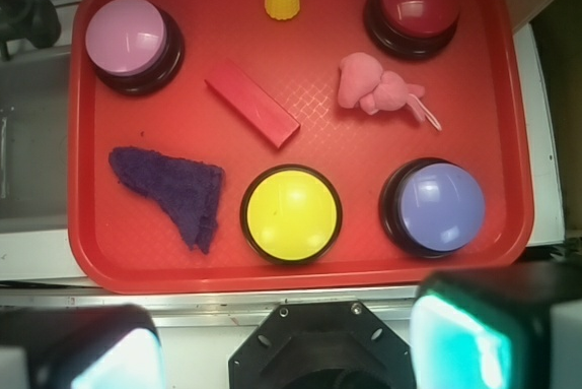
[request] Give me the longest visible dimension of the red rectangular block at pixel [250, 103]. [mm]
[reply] 95mm
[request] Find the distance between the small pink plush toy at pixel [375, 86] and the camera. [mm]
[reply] 276mm
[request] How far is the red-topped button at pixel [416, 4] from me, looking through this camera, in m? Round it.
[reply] 0.28m
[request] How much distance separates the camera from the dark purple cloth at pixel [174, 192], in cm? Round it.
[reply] 30cm
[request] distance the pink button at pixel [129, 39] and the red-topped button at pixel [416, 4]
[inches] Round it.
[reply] 10in
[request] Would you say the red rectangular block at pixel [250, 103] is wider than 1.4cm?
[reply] yes
